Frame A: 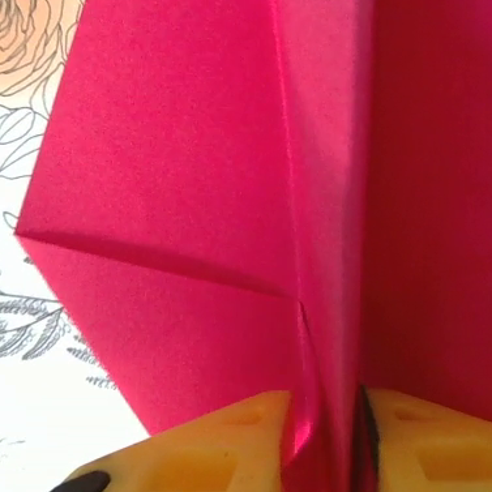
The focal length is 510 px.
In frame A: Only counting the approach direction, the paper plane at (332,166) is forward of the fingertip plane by 1.5 centimetres.
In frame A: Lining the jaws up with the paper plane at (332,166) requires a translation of 0.1 centimetres to the right and 4.2 centimetres up.
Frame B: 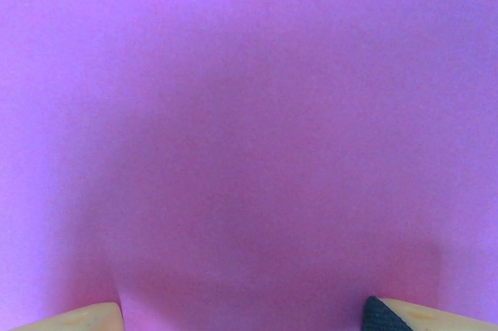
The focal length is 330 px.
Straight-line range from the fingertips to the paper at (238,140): 4.9 centimetres.
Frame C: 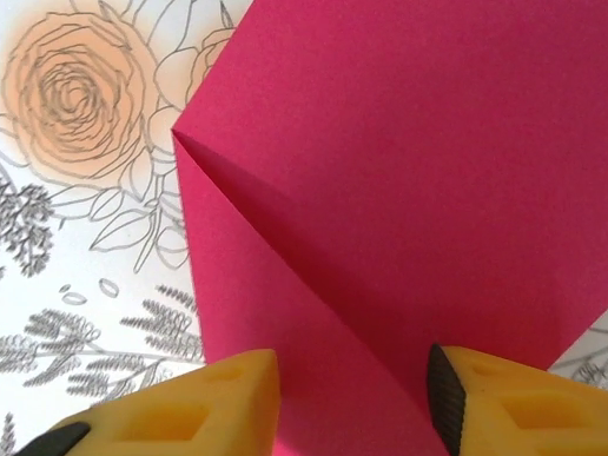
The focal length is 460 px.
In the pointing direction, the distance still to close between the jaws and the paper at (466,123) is 2.0 centimetres.
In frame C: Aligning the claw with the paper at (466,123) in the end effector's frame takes 2.2 centimetres to the right and 4.5 centimetres up.
